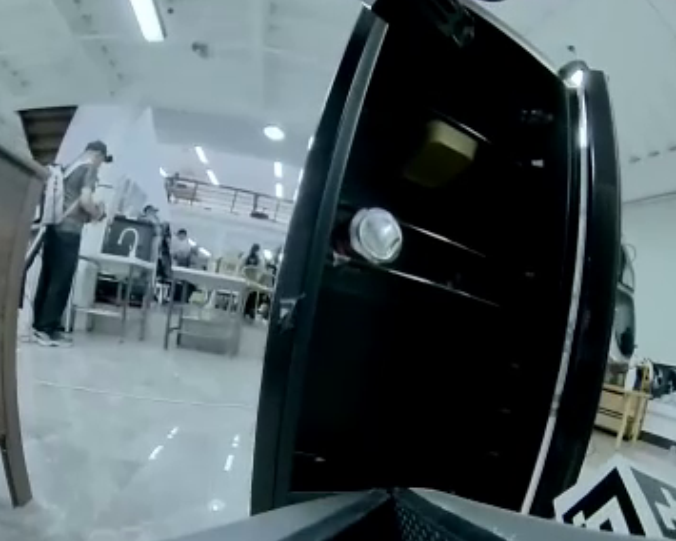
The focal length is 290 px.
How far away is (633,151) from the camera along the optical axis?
2124mm

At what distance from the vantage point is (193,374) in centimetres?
192.9

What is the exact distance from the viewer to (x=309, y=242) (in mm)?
252

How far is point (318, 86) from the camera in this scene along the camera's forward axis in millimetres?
3021

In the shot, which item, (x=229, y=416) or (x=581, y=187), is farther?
(x=229, y=416)

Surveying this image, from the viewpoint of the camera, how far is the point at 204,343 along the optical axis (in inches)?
117.05

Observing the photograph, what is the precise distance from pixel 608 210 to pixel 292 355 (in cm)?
46.2

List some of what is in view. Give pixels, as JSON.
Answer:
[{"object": "fridge", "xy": [450, 273]}]

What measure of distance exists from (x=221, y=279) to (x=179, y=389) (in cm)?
140.6

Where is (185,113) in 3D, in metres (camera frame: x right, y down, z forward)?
(-2.012, -2.105, 3.622)

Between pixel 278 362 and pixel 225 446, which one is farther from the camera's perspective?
pixel 225 446

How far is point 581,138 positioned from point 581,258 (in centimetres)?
21.6

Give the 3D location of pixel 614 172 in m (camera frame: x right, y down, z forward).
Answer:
(0.399, -0.178, 0.319)

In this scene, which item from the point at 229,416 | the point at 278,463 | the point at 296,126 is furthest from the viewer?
the point at 296,126

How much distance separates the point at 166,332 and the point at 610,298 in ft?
10.559

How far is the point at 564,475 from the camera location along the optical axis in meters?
0.242

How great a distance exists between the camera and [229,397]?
156.9 cm

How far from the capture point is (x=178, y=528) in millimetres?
488
